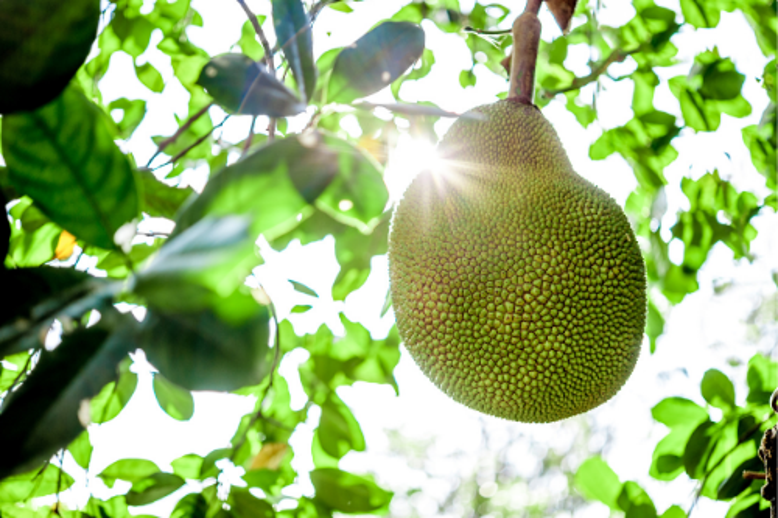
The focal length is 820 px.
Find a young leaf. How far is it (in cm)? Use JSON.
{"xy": [375, 61], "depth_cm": 67.5}
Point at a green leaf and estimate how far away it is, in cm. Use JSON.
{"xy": [268, 185], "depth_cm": 50.2}
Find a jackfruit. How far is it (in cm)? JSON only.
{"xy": [517, 274], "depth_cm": 97.2}
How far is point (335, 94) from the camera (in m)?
0.677
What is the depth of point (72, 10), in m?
0.514
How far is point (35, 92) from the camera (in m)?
0.514
